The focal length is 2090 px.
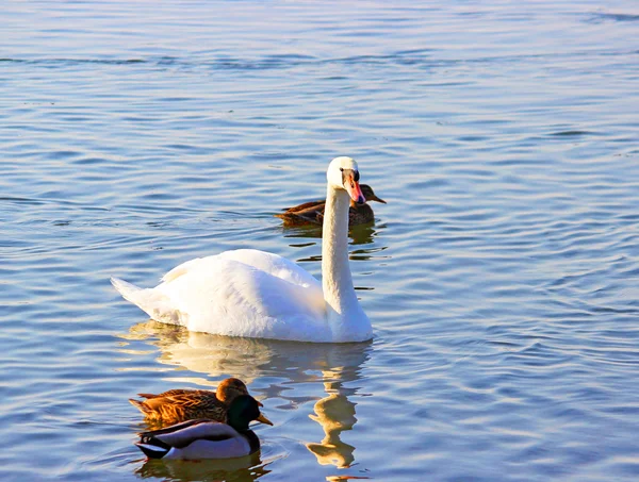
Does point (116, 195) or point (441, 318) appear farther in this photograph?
point (116, 195)

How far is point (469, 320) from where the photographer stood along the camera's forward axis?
598 inches

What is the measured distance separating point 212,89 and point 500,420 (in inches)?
774

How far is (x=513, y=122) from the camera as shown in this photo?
27.0m

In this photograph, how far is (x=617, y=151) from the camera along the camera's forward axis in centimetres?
2426

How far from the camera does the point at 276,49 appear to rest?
36595 mm

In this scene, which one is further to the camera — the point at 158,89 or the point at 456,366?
the point at 158,89

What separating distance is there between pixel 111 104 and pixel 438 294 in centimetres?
1404

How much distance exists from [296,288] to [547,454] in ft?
13.8

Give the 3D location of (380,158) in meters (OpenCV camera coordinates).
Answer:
(0.71, -0.96, 24.10)

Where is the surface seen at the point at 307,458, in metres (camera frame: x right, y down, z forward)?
(-0.07, 1.17, 11.29)

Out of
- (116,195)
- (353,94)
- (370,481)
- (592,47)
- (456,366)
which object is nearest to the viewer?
(370,481)

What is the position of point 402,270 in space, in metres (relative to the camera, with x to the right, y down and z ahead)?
(0.69, 0.25, 17.54)

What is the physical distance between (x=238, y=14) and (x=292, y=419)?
3317cm

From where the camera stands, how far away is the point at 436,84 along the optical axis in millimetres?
31421

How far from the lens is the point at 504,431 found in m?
11.7

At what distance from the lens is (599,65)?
33896 mm

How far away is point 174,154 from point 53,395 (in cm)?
1193

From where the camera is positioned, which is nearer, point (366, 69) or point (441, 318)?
point (441, 318)

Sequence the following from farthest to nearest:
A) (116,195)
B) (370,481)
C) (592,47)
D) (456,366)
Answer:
(592,47), (116,195), (456,366), (370,481)

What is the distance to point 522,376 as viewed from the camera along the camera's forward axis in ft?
43.5

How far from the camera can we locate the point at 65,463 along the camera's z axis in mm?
10986

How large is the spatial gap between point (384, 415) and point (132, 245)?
679cm
